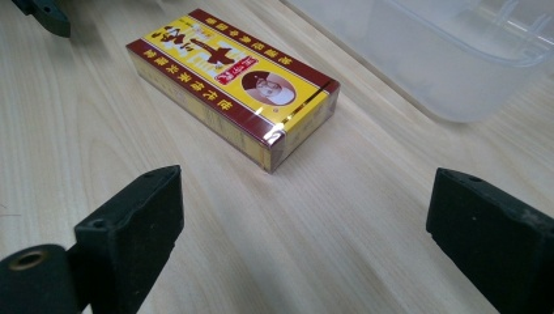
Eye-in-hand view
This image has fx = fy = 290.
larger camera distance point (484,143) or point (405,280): point (484,143)
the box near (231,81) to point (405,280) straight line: 12.7 cm
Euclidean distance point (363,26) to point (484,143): 9.9 cm
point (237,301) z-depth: 11.7 cm
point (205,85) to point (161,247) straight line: 9.8 cm
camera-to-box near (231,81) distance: 15.3 cm
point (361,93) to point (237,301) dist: 14.1 cm
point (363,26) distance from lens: 17.6 cm
